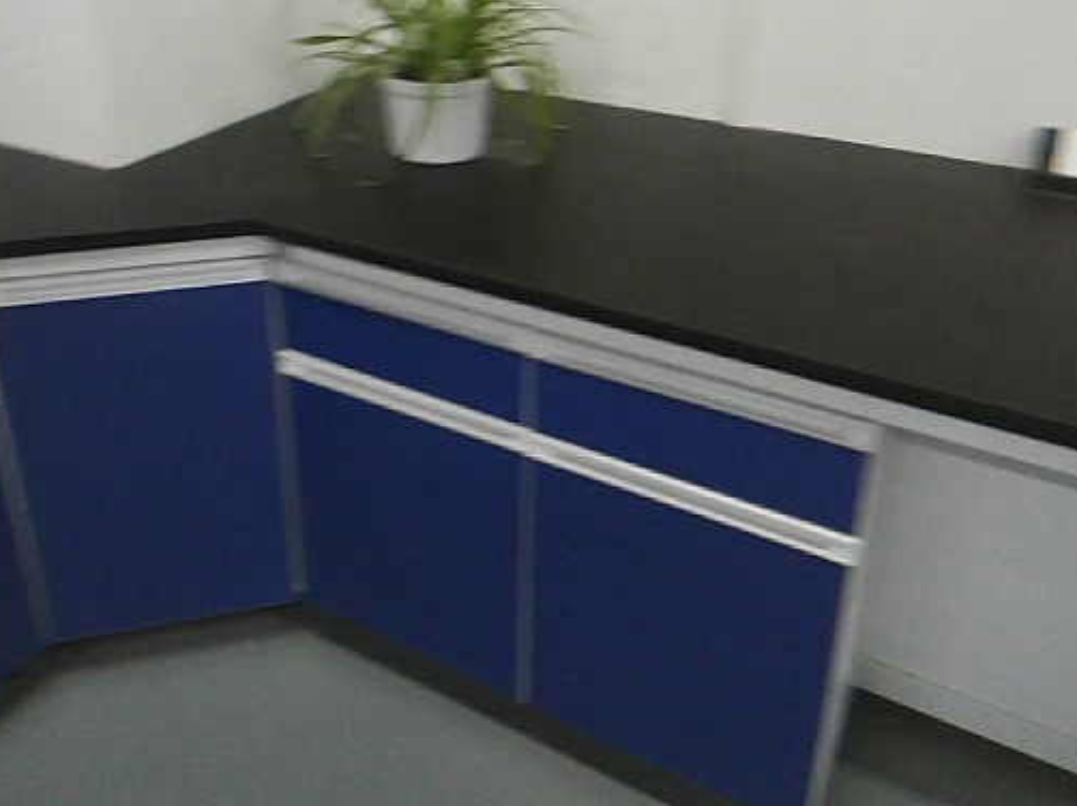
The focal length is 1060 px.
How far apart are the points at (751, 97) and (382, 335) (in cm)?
76.1
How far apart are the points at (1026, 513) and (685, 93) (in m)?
0.836
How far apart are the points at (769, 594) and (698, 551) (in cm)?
9.3
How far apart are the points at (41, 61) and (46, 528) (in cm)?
70.6
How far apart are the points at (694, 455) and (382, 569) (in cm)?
57.6
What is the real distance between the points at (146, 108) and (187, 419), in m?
0.459
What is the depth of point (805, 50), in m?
1.687
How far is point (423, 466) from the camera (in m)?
1.461
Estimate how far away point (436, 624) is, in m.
1.581
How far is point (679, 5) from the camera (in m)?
1.757
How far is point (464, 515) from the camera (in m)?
1.452
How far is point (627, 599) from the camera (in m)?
1.363
